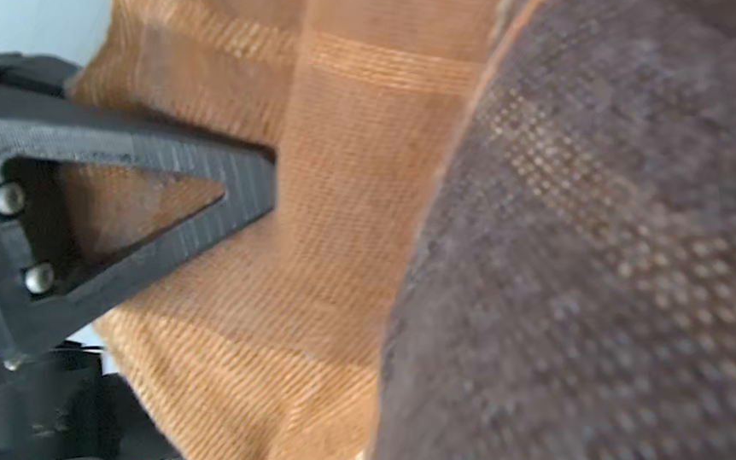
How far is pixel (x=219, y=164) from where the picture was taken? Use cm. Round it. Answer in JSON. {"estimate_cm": 15}
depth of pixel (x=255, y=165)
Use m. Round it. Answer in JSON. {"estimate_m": 0.15}
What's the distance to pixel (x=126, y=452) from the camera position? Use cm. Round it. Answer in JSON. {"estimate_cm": 42}
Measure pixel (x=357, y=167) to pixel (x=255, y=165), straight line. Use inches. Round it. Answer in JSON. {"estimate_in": 1}
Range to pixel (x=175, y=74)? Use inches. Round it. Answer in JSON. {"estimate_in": 6}
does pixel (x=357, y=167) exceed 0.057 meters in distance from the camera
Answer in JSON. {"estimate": true}
